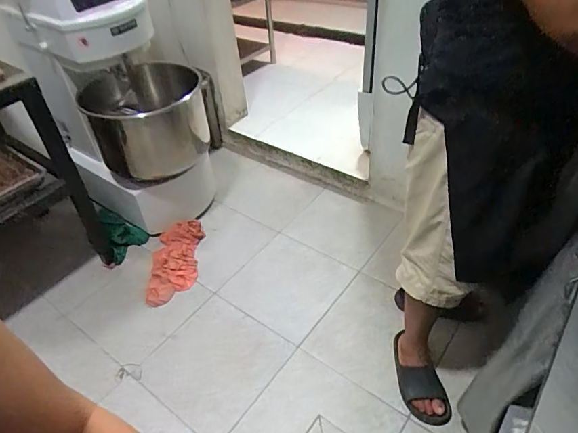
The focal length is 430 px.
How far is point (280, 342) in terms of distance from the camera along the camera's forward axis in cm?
146.1

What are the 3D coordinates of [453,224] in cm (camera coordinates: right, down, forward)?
(35.8, 1.8, 92.9)

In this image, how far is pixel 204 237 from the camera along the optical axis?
186.2 centimetres

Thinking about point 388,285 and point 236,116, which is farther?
point 236,116

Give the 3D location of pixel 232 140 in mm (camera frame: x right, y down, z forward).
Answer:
(-308, -418, 2346)

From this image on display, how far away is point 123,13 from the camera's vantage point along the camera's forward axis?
1385 millimetres

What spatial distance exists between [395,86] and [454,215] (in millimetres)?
304

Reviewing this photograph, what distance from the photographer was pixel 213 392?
1.364 metres

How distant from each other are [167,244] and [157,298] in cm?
24.9

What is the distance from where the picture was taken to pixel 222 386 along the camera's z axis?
4.510 ft

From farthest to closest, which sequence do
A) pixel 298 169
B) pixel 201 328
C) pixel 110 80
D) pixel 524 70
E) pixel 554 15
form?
1. pixel 298 169
2. pixel 110 80
3. pixel 201 328
4. pixel 524 70
5. pixel 554 15

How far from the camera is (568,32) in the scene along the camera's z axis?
27.45 inches

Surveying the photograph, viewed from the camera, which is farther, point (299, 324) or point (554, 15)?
point (299, 324)

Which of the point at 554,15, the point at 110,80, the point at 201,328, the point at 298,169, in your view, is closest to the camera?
the point at 554,15

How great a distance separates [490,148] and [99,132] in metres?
1.494

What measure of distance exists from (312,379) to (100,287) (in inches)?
36.29

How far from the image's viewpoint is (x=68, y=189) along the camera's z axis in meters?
1.728

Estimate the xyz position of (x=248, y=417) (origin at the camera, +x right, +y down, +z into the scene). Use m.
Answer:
(-0.124, 0.612, 1.302)

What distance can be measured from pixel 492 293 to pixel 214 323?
91.7 cm

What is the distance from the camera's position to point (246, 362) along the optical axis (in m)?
1.423

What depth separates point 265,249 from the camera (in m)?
1.810

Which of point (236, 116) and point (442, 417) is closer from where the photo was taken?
point (442, 417)

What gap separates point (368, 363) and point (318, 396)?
0.630 ft
